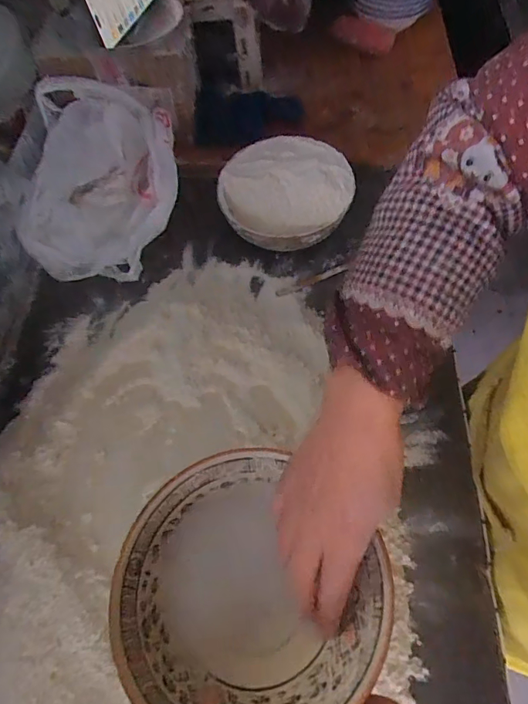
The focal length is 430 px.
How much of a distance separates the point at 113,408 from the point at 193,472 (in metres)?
0.20

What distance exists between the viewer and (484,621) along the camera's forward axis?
1.399ft

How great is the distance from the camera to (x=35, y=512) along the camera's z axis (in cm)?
45.9

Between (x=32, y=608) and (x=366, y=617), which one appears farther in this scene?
(x=32, y=608)

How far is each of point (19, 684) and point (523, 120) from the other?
0.60 m

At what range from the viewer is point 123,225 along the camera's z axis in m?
0.60

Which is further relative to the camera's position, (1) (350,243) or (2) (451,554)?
(1) (350,243)

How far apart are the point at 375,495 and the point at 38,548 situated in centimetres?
34.8

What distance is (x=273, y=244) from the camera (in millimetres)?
586

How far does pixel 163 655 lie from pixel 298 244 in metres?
0.47

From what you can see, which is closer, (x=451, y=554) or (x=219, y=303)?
(x=451, y=554)

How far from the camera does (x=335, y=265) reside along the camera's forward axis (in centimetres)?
61.3

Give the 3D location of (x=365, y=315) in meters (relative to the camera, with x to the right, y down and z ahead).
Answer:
(0.069, -0.025, 0.292)

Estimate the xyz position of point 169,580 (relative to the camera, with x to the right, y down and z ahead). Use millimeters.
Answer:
(-75, 182, 343)

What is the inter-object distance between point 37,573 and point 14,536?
1.76 inches

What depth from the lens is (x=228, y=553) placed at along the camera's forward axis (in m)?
0.35

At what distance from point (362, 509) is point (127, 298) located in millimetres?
443

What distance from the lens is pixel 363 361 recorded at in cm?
27.9

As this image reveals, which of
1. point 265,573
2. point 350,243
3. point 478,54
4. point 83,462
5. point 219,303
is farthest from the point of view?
point 478,54

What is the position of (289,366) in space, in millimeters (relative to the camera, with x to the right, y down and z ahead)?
(30, 17, 515)

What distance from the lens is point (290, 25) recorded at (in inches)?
26.12

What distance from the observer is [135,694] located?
0.900 ft

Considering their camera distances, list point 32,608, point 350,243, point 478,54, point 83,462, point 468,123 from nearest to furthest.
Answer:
point 468,123 < point 32,608 < point 83,462 < point 350,243 < point 478,54
